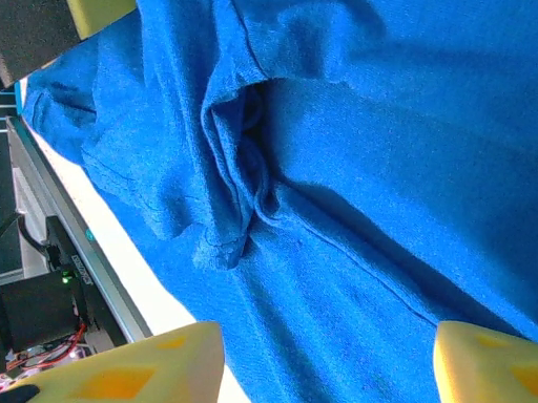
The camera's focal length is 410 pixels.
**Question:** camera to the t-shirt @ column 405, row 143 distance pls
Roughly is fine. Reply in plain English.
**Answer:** Looking through the camera, the t-shirt @ column 405, row 143 is about 112 millimeters away.

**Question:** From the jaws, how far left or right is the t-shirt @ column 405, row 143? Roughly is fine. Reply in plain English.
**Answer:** For the fingers to line up with the t-shirt @ column 405, row 143, the hand should shift 21 millimeters right.

